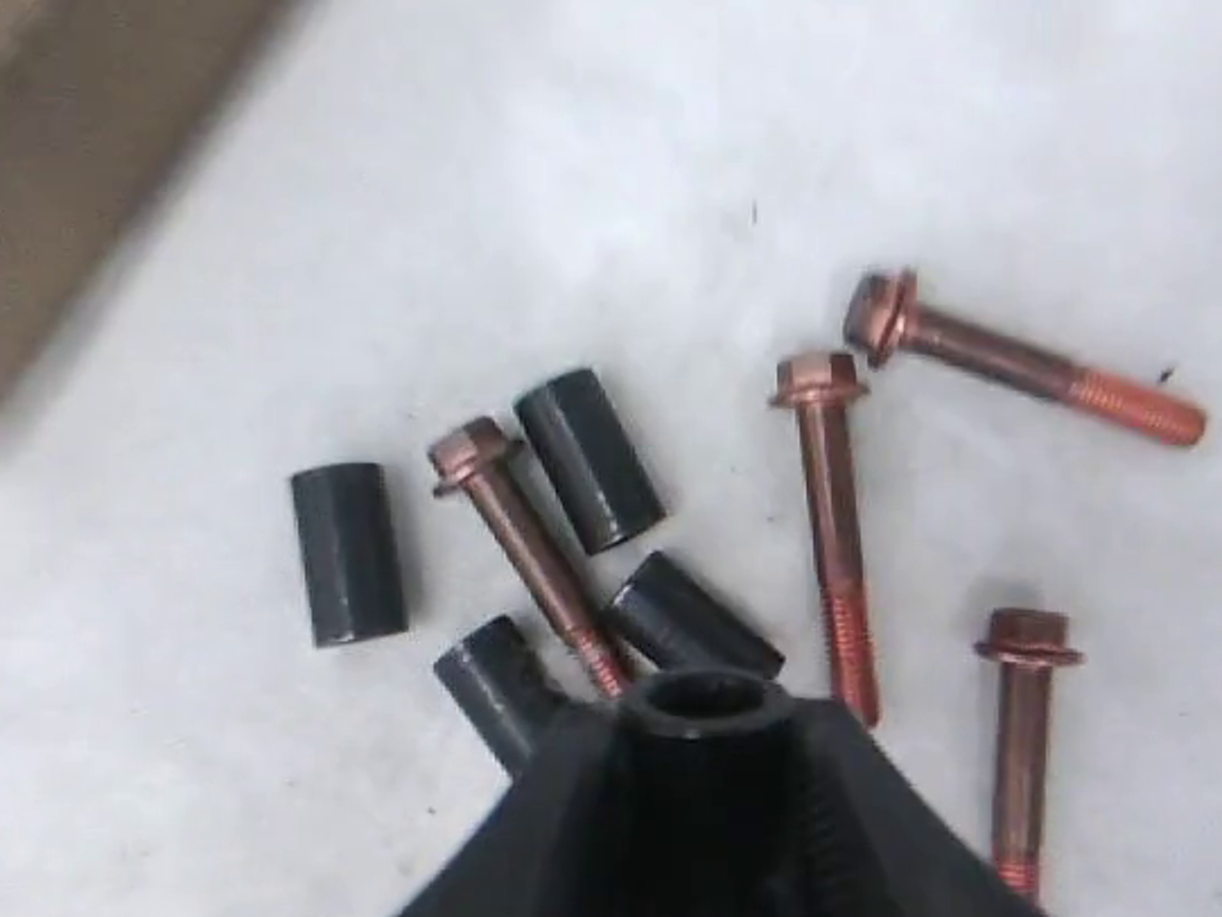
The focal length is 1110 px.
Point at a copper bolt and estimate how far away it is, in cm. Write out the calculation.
Pixel: (888, 319)
Edge pixels: (851, 308), (1157, 388)
Size in the image = √((1157 − 851)² + (388 − 308)²) = 316 px
Physical size ≈ 5.4 cm
Distance = focal length × physical size ÷ size in the image = 1110 × 5.4 ÷ 316 = 19.0 cm
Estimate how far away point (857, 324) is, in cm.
18.7
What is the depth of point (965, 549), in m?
0.194
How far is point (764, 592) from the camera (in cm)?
19.3
